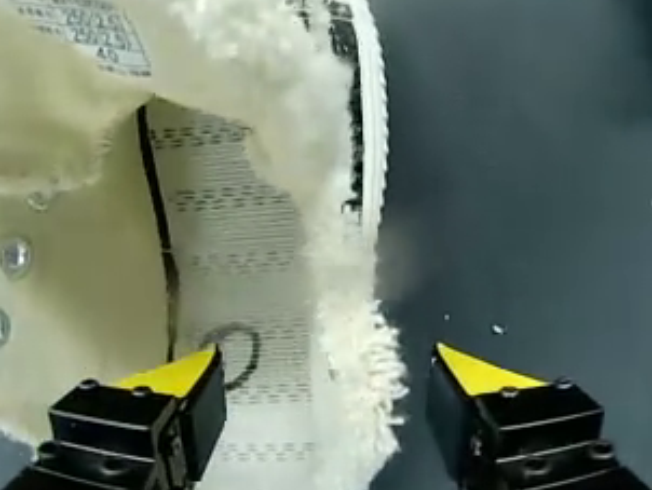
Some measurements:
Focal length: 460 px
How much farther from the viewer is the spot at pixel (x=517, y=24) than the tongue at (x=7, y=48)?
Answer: 10.5 centimeters
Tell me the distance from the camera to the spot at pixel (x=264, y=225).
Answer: 15.8 centimeters
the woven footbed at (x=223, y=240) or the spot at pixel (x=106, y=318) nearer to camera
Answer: the spot at pixel (x=106, y=318)
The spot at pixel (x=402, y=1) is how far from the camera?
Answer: 16.5 centimeters
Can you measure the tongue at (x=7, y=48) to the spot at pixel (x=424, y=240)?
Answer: 14.6 centimeters
